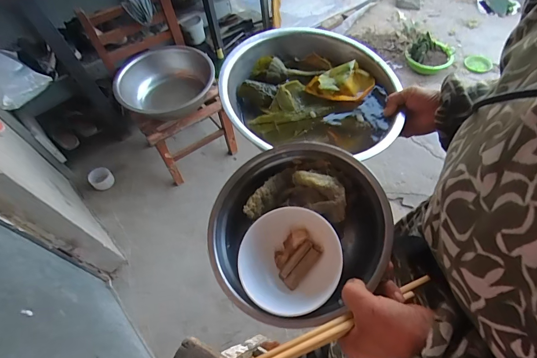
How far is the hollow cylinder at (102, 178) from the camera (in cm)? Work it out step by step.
Opposite edges: (87, 178), (114, 178)
Actual size ≈ 12.9 cm
Apparent size = 114 - 87 = 27 px
Focal length ≈ 330 px
Distance from the camera = focal length * actual size / apparent size = 330 * 12.9 / 27 = 157.7 cm
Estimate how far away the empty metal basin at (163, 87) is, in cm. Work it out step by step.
Opposite edges: (113, 83), (213, 83)
Actual size ≈ 40.5 cm
Apparent size = 213 - 113 = 100 px
Distance from the camera = focal length * actual size / apparent size = 330 * 40.5 / 100 = 133.7 cm
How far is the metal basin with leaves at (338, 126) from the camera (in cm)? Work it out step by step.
Opposite edges: (218, 89), (402, 89)
Actual size ≈ 29.4 cm
Apparent size = 402 - 218 = 184 px
Distance from the camera = focal length * actual size / apparent size = 330 * 29.4 / 184 = 52.7 cm
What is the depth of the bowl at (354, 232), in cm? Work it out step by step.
Opposite edges: (207, 234), (392, 234)
Actual size ≈ 22.1 cm
Apparent size = 392 - 207 = 185 px
Distance from the camera = focal length * actual size / apparent size = 330 * 22.1 / 185 = 39.4 cm
